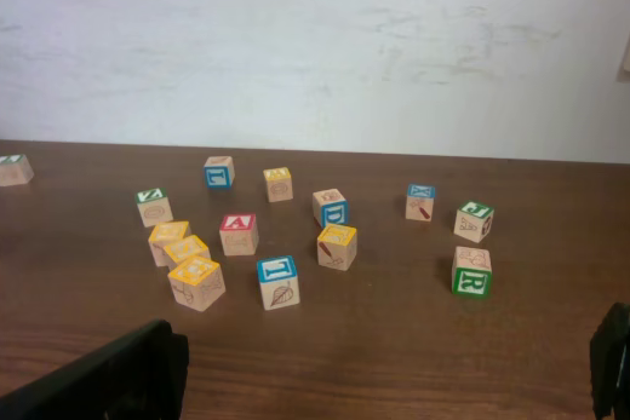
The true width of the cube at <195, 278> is 4.7 cm.
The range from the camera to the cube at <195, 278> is 31.8 cm.
